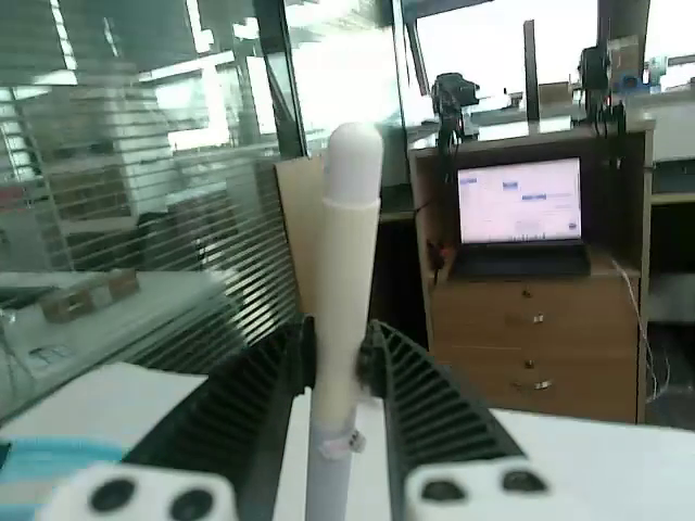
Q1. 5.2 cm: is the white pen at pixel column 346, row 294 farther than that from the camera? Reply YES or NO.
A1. YES

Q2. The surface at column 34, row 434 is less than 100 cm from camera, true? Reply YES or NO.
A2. YES

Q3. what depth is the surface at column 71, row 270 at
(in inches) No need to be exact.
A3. 30 in

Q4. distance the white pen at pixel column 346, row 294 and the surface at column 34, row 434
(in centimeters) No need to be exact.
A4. 68 cm

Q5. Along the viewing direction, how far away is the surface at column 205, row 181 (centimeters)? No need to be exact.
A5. 103 cm

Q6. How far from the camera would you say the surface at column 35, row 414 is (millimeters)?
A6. 675 mm

